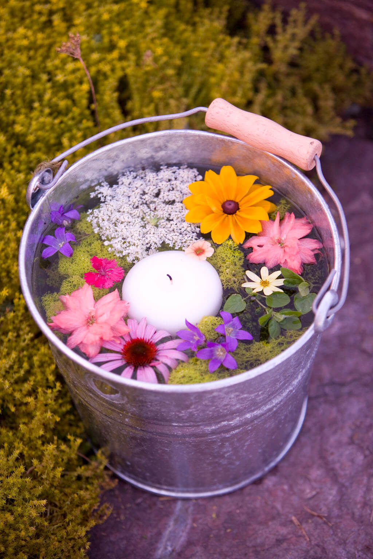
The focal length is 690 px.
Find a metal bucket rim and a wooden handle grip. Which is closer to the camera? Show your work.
Metal bucket rim: pixel (150, 385), depth: about 45.6 cm
Wooden handle grip: pixel (263, 133), depth: about 54.0 cm
Comparison: 45.6 < 54.0
Answer: metal bucket rim
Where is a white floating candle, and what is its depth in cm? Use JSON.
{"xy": [172, 290], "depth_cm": 51.4}
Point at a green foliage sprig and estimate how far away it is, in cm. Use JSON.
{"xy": [278, 303], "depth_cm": 53.2}
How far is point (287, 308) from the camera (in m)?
0.540
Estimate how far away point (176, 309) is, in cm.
51.4
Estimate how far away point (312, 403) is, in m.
0.734
